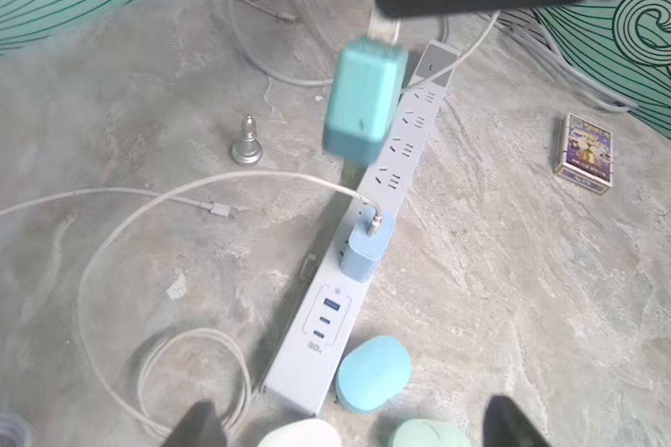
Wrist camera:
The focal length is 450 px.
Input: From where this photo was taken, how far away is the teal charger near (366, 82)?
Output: 177 mm
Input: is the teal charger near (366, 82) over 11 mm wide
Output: yes
